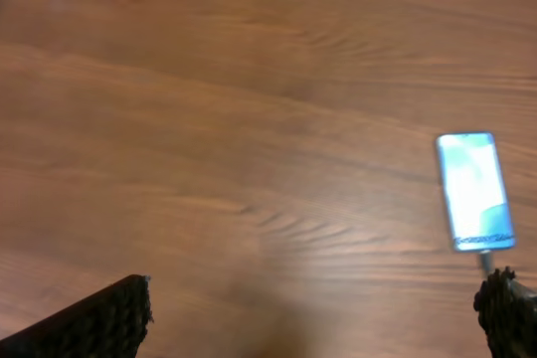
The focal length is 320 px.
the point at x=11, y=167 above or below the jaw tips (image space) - Above.
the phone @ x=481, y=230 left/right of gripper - Right.
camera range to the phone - 0.411m.
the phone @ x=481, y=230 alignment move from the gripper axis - 0.226m right / 0.167m down.
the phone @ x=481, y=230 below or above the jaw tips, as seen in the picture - Above.
